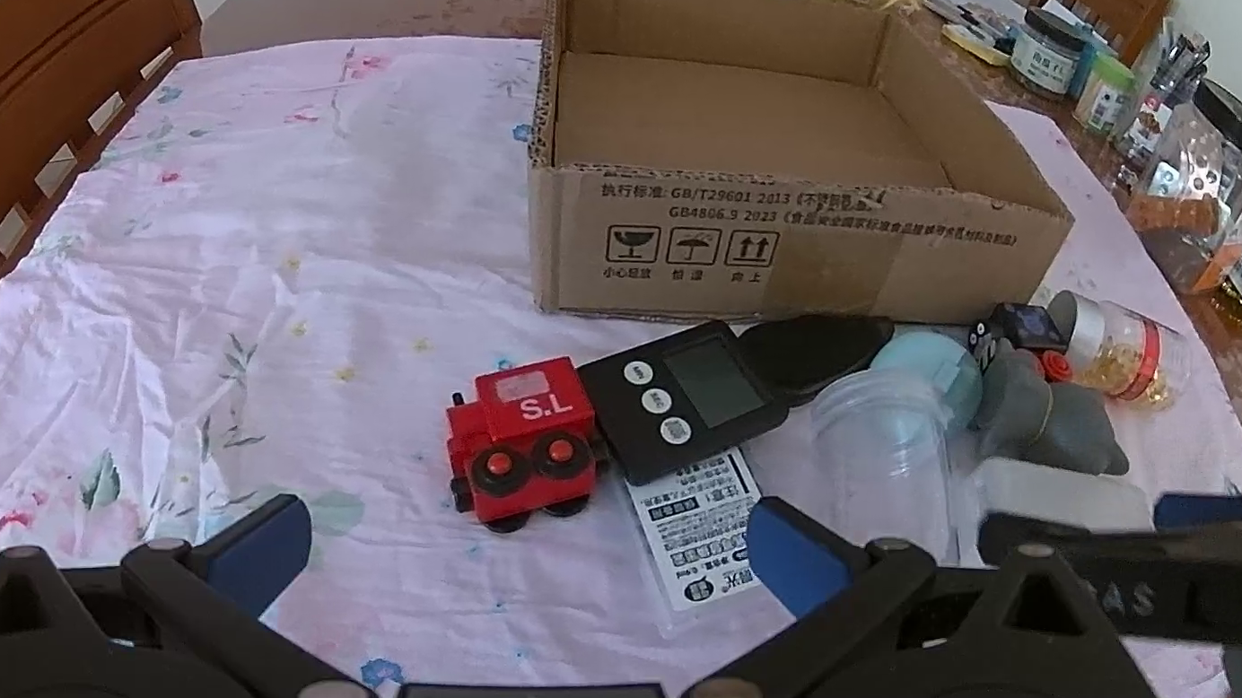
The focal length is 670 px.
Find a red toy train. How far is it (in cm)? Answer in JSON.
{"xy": [525, 447], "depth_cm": 21.6}
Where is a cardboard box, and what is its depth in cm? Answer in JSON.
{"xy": [734, 152], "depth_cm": 35.0}
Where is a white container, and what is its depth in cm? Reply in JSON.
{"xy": [879, 423], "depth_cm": 20.3}
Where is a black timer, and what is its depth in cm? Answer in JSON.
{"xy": [679, 398], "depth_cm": 23.8}
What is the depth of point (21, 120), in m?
0.396
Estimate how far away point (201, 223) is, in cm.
32.8
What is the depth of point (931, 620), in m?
0.080
